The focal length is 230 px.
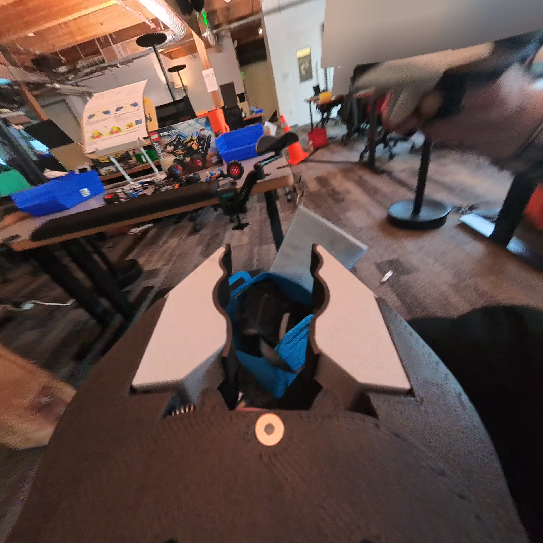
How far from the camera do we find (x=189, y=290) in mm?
96

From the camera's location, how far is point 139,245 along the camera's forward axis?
242.1cm

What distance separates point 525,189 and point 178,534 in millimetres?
1696

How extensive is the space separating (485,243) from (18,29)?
8388mm

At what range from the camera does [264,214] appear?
2375mm

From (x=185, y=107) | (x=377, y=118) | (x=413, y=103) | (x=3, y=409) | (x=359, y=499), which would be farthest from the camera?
(x=377, y=118)

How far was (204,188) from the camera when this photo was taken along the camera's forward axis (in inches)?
26.20

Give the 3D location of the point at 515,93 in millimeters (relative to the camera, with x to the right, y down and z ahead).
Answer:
(226, -165, 211)

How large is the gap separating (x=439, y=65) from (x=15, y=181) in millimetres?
4233

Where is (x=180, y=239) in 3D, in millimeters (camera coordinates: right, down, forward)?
(-917, -319, 2304)

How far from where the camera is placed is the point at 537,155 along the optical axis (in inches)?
9.54

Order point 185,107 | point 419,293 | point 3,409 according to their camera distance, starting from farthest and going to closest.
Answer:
point 185,107, point 419,293, point 3,409

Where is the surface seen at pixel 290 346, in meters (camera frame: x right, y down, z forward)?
(0.065, 0.252, 0.765)

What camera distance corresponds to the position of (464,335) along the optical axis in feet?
0.994

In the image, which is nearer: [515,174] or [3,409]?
[515,174]

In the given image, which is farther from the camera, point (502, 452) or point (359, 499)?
point (502, 452)

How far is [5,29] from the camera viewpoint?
176.93 inches

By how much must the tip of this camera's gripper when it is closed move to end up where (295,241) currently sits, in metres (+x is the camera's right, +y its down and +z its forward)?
(0.097, -0.105, 0.777)

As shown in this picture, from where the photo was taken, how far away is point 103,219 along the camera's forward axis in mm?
688

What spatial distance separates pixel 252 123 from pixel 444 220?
419.7cm

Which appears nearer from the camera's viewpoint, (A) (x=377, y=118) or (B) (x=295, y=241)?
(B) (x=295, y=241)

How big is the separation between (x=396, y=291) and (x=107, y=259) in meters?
2.016

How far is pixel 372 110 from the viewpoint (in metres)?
2.404

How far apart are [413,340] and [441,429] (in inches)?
1.05

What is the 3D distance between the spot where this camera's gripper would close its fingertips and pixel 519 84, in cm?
28.0

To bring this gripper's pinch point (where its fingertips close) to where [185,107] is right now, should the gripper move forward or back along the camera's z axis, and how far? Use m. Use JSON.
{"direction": "forward", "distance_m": 1.611}

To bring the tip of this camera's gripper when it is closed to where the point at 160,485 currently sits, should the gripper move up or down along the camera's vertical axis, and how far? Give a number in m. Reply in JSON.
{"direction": "down", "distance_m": 0.055}
